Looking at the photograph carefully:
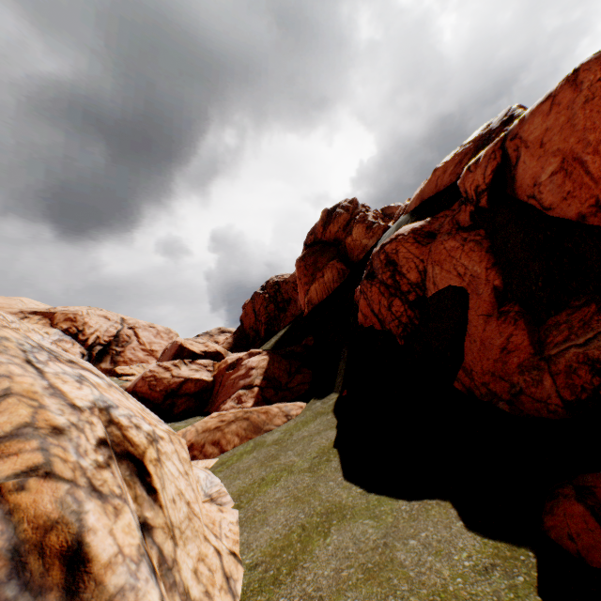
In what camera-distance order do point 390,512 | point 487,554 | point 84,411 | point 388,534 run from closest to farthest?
point 84,411 < point 487,554 < point 388,534 < point 390,512

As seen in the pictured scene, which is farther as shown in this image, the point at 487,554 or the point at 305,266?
the point at 305,266

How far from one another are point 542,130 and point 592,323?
563 centimetres

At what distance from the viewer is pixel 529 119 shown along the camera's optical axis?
916 centimetres

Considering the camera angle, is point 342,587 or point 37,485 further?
point 342,587

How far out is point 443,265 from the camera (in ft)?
38.3

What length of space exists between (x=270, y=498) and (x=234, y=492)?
1.55 meters

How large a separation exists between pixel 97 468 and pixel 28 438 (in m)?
0.89

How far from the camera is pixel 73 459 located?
3695 millimetres

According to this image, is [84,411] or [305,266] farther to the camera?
[305,266]

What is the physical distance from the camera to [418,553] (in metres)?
5.38

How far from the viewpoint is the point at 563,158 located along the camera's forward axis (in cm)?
796

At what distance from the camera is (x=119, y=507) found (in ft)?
12.3

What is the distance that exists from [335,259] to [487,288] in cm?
2017

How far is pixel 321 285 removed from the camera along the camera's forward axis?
29.7m

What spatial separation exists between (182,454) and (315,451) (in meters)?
5.11

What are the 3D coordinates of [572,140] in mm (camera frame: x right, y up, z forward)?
(6958, 4098, 7691)

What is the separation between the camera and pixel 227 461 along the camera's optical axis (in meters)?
11.8

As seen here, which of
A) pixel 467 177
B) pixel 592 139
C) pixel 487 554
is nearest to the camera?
pixel 487 554

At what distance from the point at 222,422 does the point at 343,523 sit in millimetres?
8609

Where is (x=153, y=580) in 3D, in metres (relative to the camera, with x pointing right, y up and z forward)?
(-1.68, -3.21, 3.45)

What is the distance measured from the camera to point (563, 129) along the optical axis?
7957 millimetres

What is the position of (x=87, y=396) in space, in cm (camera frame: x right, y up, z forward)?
(-355, -161, 501)
